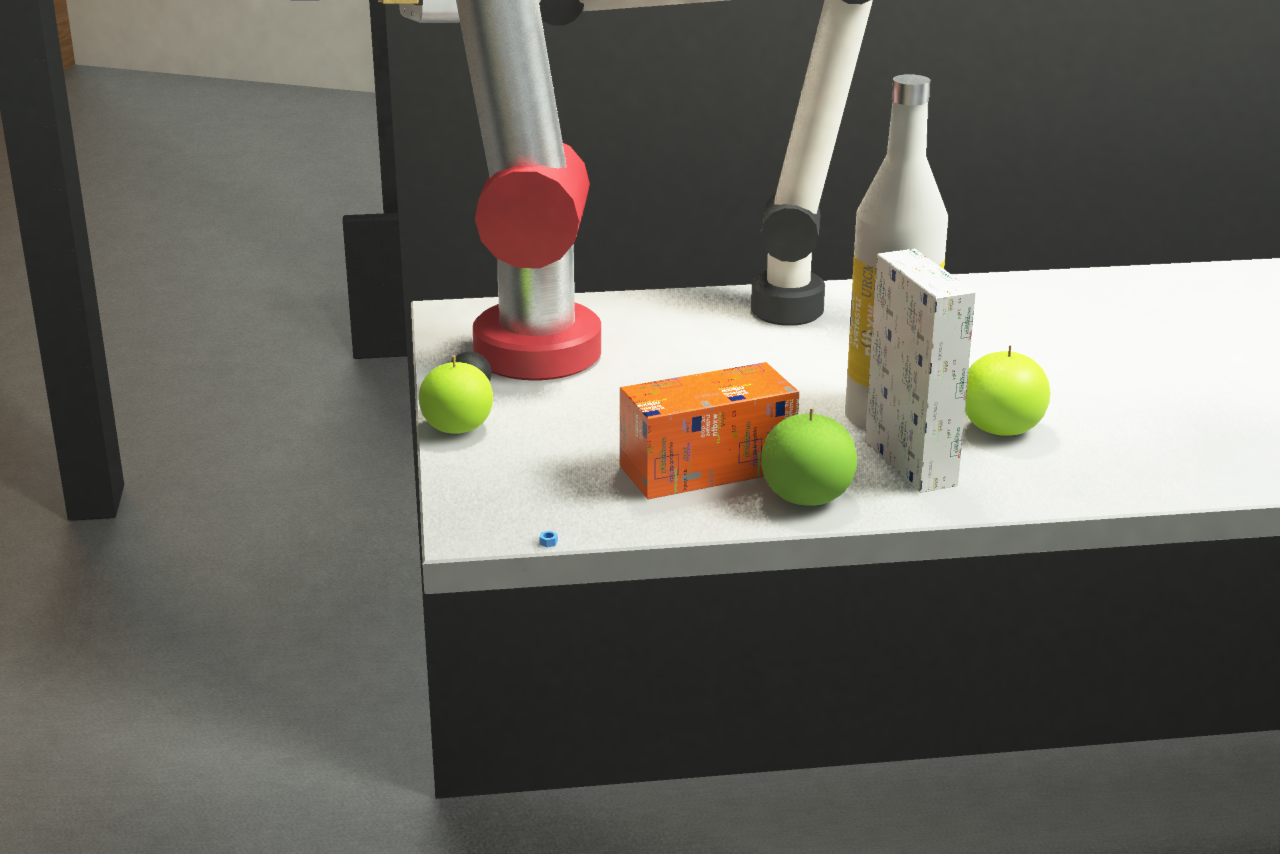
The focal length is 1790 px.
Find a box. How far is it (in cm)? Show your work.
Pixel: (919, 368)
Edges: (912, 484), (927, 258)
Size in pixels = √((927 − 912)² + (484 − 258)²) = 226 px
Real size ≈ 18.4 cm
Distance from the camera = focal length × real size / size in pixels = 1790 × 18.4 / 226 = 145.7 cm
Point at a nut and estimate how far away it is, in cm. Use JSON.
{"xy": [548, 539], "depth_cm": 137.2}
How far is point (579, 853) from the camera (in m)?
2.329
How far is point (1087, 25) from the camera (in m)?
2.056
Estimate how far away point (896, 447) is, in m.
1.479
